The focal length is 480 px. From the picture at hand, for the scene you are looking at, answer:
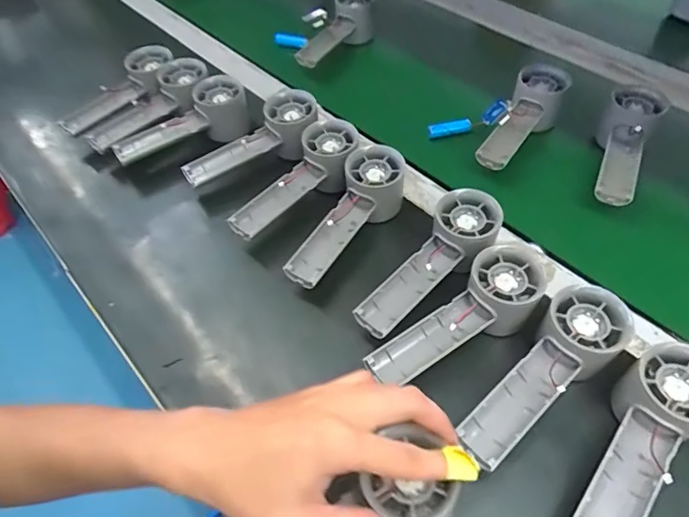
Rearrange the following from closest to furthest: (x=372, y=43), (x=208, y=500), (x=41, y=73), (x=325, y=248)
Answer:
1. (x=208, y=500)
2. (x=325, y=248)
3. (x=372, y=43)
4. (x=41, y=73)

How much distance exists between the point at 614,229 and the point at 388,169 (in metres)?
0.274

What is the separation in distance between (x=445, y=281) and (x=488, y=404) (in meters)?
0.107

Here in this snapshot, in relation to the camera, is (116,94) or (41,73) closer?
(116,94)

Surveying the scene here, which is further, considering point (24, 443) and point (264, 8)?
point (264, 8)

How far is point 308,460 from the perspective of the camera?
0.243 meters

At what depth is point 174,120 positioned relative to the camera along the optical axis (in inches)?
20.86

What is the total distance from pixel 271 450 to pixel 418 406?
0.086 meters

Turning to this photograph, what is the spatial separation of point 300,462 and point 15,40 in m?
0.875

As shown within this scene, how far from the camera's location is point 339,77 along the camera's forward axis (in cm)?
69.1

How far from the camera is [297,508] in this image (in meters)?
0.243

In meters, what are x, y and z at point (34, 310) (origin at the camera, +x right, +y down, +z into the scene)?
(-0.824, 0.139, 1.268)

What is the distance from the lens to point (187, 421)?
0.912 ft

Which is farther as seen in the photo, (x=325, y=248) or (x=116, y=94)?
(x=116, y=94)

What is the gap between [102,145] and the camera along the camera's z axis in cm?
52.6

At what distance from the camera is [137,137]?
520 mm

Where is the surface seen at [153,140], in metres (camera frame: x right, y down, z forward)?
(-0.209, -0.129, 0.522)

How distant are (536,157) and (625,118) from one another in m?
0.100

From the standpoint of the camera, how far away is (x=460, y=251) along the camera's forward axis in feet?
1.366

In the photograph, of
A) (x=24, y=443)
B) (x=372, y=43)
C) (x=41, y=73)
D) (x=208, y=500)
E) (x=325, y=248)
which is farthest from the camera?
(x=41, y=73)

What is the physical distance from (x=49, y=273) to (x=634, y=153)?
4.425ft

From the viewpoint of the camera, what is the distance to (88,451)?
287 mm

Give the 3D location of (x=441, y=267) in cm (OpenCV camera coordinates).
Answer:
(8.5, 0.8, 41.7)
